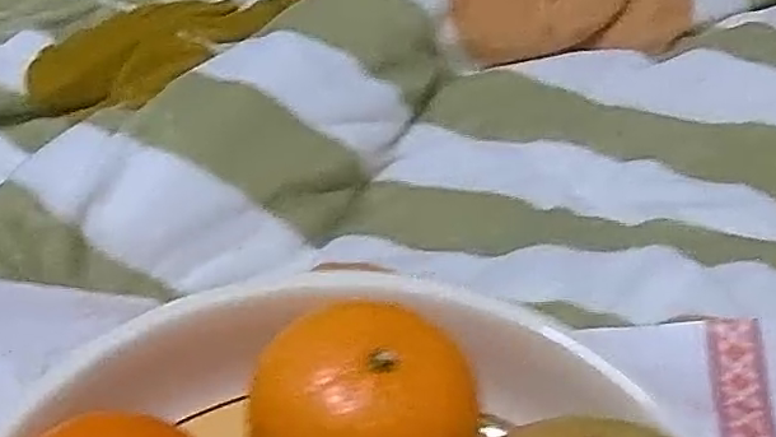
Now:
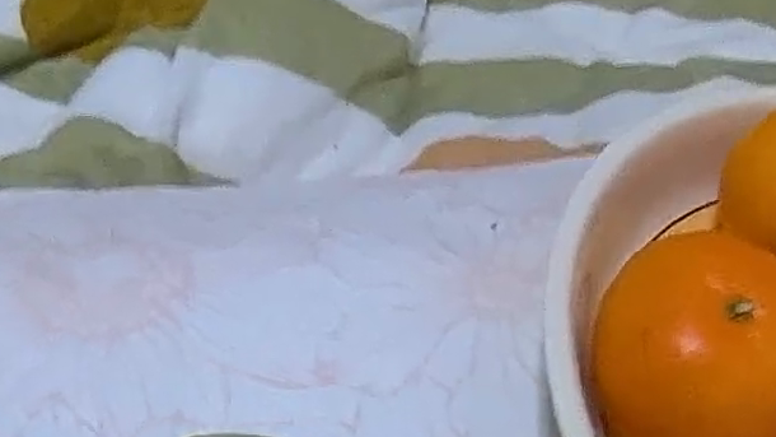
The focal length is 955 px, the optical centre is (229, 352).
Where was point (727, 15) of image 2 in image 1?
[727, 179]
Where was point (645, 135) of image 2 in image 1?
[196, 305]
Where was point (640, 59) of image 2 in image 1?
[603, 212]
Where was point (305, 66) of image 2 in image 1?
[225, 169]
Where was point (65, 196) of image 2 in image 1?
out of view
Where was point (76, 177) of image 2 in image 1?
out of view
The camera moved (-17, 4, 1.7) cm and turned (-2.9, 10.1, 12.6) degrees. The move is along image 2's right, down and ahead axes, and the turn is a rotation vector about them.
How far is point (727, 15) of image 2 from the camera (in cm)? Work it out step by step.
Same point in image 1: (727, 179)
Lens distortion: too large to triangulate
Depth ~ 60.2 cm
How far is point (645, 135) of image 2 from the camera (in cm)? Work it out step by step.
Same point in image 1: (196, 305)
Lens distortion: too large to triangulate
Depth ~ 23.5 cm
